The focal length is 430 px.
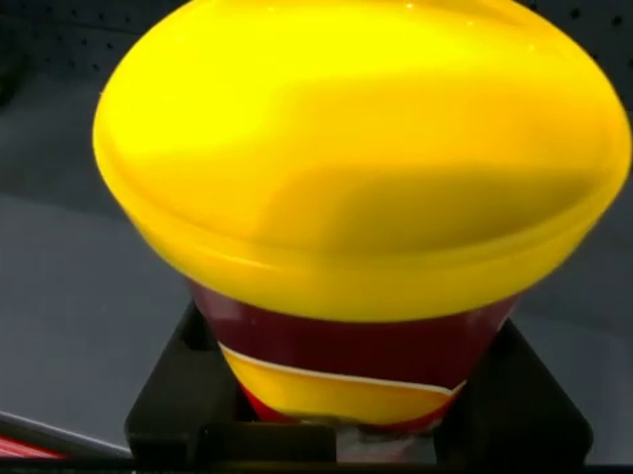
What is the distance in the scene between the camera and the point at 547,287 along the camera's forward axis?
0.289 m

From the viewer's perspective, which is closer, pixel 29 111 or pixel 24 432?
pixel 24 432

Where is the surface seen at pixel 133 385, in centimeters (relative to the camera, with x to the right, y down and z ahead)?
(-10.0, 8.2, 23.3)

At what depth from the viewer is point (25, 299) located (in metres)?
0.261

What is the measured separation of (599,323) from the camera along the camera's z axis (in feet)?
0.904

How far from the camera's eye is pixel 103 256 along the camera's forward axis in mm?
286

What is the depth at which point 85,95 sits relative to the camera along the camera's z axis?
0.397m

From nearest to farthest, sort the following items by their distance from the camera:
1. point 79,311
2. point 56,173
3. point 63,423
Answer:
point 63,423
point 79,311
point 56,173

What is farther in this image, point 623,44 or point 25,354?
point 623,44

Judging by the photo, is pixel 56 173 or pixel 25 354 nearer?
pixel 25 354

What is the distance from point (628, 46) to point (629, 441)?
246mm

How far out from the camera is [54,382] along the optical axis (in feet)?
0.757

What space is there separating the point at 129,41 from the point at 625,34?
14.79 inches

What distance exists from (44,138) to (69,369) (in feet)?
0.714

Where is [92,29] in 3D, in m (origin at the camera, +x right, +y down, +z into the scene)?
(-0.196, -0.183, 0.373)

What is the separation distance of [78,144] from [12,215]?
3.28 inches

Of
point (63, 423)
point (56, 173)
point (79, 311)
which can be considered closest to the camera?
point (63, 423)

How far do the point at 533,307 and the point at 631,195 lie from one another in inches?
5.93

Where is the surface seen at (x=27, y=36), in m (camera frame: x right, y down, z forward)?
(-0.262, -0.182, 0.381)

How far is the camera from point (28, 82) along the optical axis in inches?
15.73

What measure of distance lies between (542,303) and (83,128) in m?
0.382

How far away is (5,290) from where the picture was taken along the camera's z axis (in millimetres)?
264

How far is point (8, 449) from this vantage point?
214 millimetres
